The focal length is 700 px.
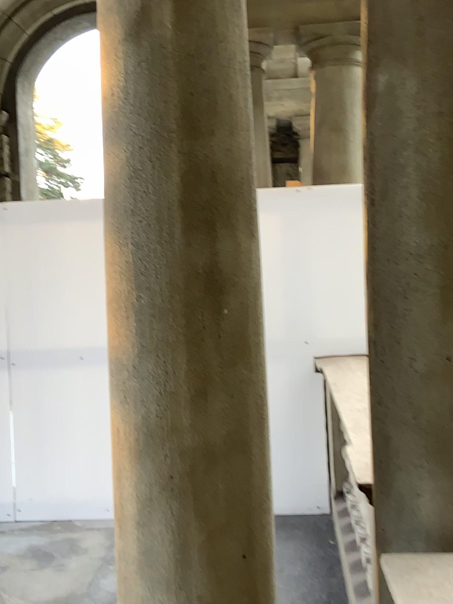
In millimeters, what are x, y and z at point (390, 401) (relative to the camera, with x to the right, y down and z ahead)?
(398, 240, 1696)

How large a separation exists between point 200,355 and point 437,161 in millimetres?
703

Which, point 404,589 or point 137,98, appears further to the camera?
point 137,98

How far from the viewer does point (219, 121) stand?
1.65 metres

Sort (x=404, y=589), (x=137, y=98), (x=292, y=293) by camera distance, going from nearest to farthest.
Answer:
(x=404, y=589), (x=137, y=98), (x=292, y=293)

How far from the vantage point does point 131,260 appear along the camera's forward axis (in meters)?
1.66

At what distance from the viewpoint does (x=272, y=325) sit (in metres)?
4.50

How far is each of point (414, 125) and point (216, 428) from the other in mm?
842

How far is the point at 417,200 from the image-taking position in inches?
63.1

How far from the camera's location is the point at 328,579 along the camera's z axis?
359 cm

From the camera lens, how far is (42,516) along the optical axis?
4.61 m

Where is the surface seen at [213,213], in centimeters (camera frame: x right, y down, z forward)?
(-3, -21, 165)

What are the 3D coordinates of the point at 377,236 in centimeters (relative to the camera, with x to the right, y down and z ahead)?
(36, -16, 166)

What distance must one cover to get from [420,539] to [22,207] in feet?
12.1

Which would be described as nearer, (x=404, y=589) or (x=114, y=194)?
(x=404, y=589)

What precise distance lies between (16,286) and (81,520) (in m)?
1.57

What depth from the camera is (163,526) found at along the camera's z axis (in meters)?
1.67

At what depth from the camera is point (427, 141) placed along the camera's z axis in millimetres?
1575

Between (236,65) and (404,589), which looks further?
(236,65)

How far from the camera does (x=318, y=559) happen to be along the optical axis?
12.6 ft

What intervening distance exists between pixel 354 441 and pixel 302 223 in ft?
5.95

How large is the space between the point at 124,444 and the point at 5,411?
10.7ft

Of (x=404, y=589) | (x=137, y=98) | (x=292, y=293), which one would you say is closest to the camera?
(x=404, y=589)
